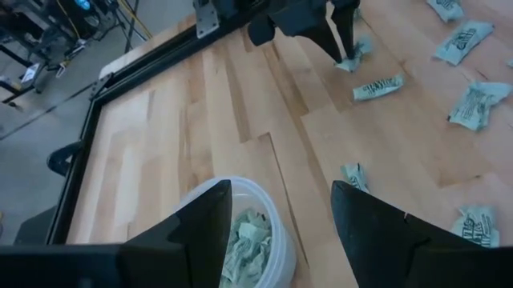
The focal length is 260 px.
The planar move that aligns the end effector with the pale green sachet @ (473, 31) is two hundred twenty-four millimetres right and seventy-eight millimetres up.
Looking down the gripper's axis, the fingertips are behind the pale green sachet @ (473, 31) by two hundred eleven millimetres.
